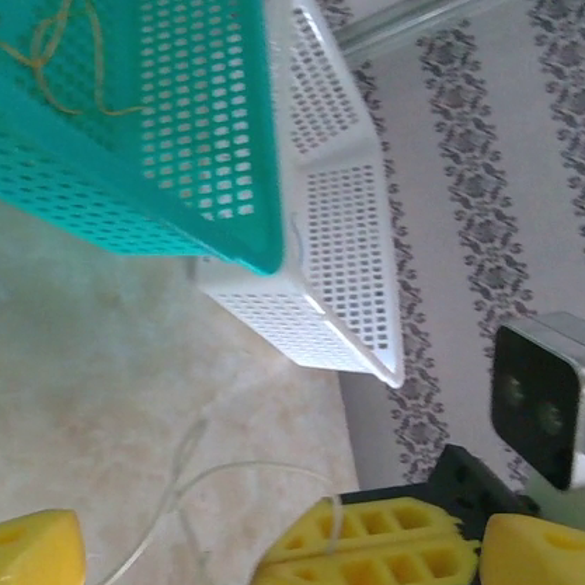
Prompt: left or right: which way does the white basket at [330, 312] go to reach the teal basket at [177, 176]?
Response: left

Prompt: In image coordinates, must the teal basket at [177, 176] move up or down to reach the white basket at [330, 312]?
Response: down

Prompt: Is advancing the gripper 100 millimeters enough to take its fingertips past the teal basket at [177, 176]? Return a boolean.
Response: false

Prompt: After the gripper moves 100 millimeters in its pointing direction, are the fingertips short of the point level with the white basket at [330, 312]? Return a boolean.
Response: true

